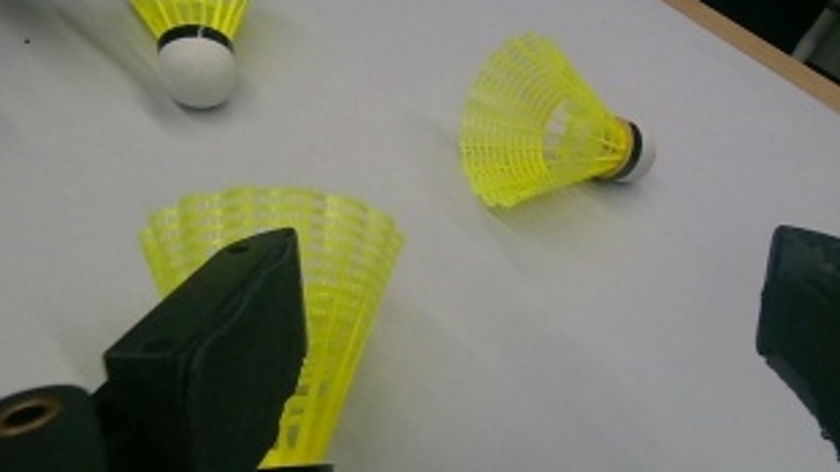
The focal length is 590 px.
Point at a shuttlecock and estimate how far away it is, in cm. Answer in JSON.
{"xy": [543, 139], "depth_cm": 25.6}
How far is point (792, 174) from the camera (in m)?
0.308
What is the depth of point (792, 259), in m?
0.088
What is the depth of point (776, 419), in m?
0.199
